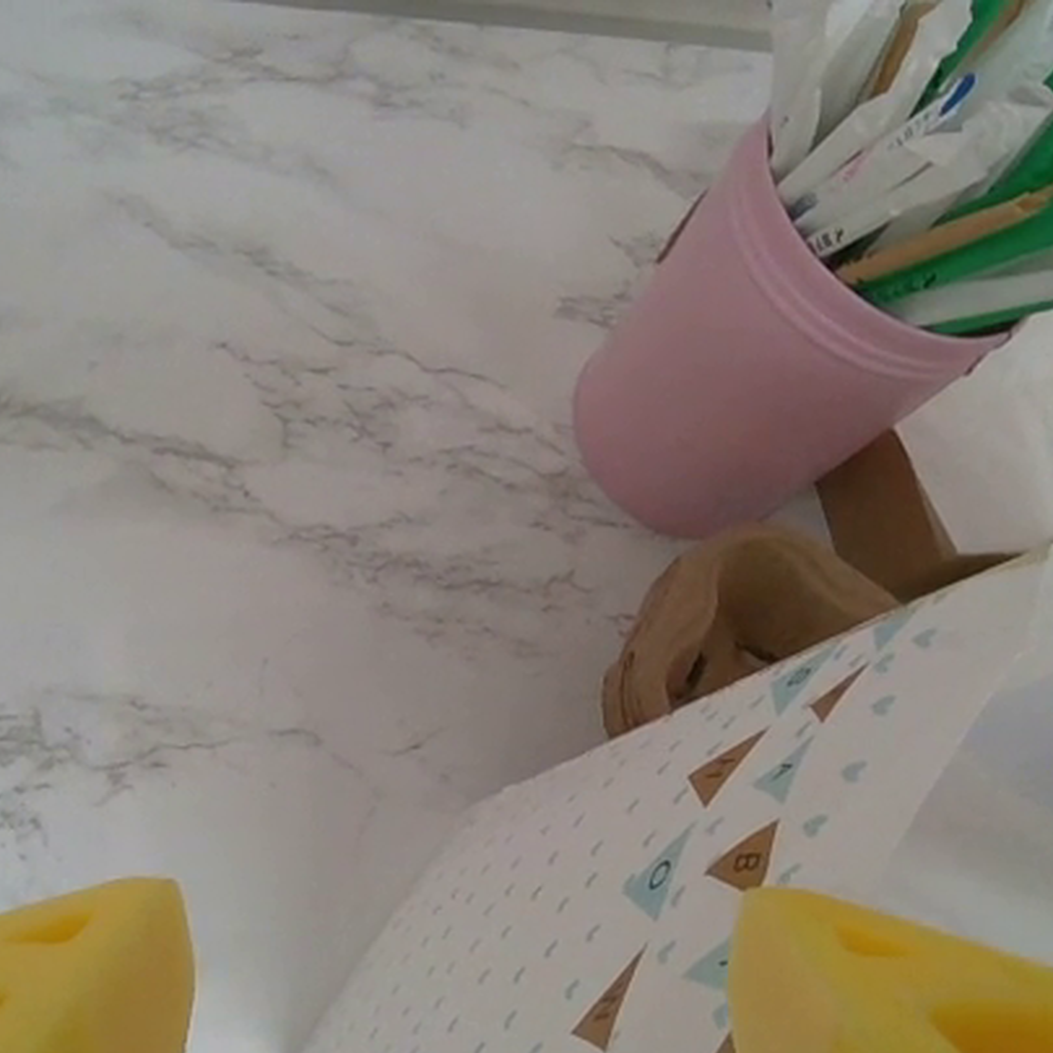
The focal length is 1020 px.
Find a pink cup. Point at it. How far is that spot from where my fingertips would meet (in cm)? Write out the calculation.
Where the fingertips would meet: pixel (463, 939), depth ≈ 9.5 cm
Pink cup: pixel (750, 375), depth ≈ 34.1 cm
Ahead = object depth - fingertip depth = 34.1 - 9.5 = 24.6 cm
Right of the fingertips ≈ 9.9 cm
Down from the fingertips ≈ -11.3 cm
Distance = sqrt(ahead^2 + right^2 + down^2) = sqrt(24.6^2 + 9.9^2 + (-11.3)^2) = 28.8 cm
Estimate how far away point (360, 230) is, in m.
0.446
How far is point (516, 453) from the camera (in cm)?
43.2
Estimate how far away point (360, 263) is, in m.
0.440
